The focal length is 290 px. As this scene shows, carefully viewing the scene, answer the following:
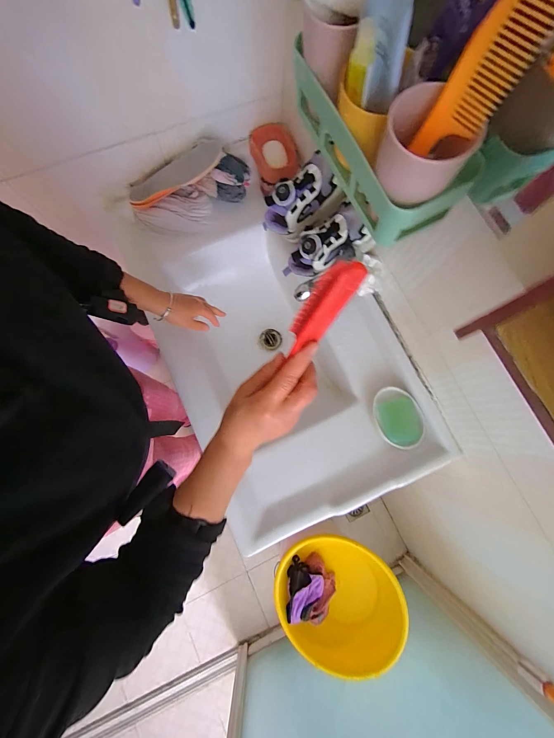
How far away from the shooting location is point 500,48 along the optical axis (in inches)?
8.51

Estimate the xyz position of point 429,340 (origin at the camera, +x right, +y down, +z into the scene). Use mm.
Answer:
(271, -50, 506)

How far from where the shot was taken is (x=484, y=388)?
0.428m

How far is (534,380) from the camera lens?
228mm

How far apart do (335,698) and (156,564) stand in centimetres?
129.1

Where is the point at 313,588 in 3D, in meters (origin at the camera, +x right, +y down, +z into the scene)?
(0.104, 0.632, 0.820)

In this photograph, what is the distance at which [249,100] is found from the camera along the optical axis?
0.611 metres

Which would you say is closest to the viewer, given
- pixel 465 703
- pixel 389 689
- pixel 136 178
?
pixel 136 178

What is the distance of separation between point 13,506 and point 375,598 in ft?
3.185

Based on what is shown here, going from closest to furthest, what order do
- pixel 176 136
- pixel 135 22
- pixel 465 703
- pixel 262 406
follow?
pixel 262 406 → pixel 135 22 → pixel 176 136 → pixel 465 703

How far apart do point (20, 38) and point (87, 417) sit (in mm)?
613

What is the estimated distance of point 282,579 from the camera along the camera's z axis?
34.55 inches

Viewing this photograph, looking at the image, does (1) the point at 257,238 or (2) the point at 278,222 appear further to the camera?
(1) the point at 257,238

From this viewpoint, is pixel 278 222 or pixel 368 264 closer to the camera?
pixel 368 264

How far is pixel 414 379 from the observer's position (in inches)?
22.78

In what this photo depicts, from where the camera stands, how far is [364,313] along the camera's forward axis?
0.609m

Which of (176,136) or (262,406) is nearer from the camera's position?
(262,406)

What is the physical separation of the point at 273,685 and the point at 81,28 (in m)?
1.973

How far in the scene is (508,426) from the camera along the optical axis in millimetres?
418

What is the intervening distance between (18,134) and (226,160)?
37.3 cm

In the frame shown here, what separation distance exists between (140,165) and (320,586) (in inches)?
46.91

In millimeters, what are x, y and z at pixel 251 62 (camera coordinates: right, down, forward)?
(-49, -595, 552)

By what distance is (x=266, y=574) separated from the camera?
1.188m
